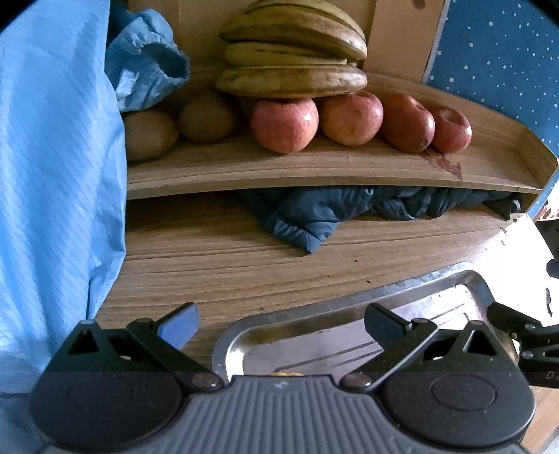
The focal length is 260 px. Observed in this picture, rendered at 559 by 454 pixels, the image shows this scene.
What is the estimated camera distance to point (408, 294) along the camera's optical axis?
0.718 ft

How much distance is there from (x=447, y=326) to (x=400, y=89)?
27.1 cm

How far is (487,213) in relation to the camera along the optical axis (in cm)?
31.8

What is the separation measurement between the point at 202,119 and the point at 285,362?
8.70 inches

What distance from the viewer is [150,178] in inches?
8.00

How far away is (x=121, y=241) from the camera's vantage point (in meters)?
0.211

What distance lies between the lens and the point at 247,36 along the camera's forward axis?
0.174 meters

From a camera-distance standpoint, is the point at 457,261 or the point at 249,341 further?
the point at 457,261

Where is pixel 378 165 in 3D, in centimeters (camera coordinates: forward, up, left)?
(23.9, 7.6, -9.5)

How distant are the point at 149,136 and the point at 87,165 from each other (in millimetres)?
75

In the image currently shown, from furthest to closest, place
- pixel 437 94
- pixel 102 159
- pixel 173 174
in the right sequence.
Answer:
pixel 437 94
pixel 173 174
pixel 102 159

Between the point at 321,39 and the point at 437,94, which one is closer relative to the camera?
the point at 321,39

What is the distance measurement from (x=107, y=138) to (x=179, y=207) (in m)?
0.128

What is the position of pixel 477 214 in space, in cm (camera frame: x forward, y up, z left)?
(31.3, 4.1, -29.7)

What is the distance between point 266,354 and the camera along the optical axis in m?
0.187

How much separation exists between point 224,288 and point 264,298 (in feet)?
0.120

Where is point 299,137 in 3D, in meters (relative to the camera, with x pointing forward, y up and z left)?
(0.203, 0.087, -0.013)

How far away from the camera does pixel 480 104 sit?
0.882ft

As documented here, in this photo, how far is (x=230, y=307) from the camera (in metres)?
0.211

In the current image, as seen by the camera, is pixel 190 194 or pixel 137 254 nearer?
pixel 137 254

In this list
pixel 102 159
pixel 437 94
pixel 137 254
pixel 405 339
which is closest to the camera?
pixel 405 339

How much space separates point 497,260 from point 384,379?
1.113ft

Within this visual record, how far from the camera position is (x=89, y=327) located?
7.2 cm
